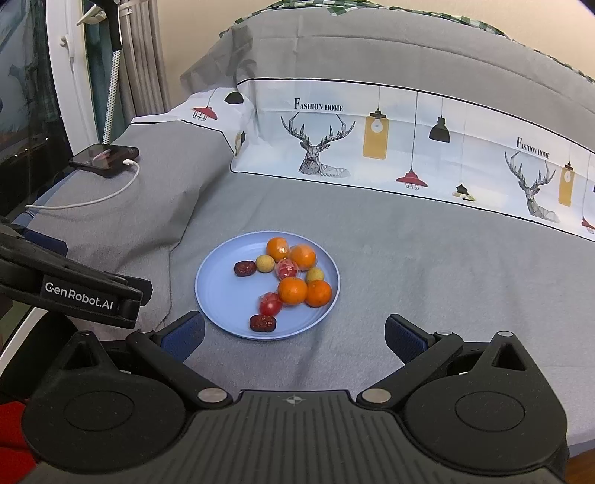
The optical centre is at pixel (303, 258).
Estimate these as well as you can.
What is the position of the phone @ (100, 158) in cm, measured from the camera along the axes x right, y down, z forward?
(-33.5, -15.5, 36.9)

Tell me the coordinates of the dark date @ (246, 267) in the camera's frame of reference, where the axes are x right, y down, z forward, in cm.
(-7.3, 2.6, 40.0)

